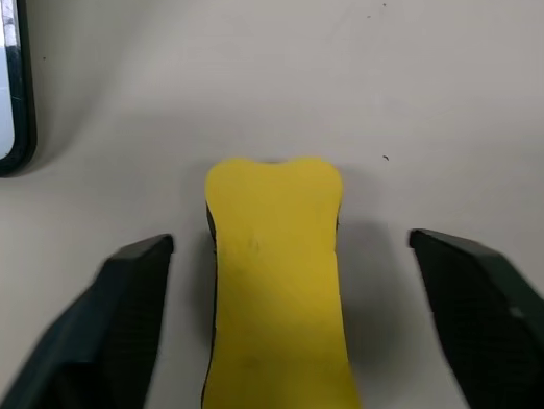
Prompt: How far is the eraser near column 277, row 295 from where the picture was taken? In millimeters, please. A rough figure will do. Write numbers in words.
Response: ninety-four millimetres

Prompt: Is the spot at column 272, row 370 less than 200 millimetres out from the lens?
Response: yep

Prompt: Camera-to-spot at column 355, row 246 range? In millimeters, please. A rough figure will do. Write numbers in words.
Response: one hundred twenty-two millimetres

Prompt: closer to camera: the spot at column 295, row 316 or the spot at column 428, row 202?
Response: the spot at column 295, row 316

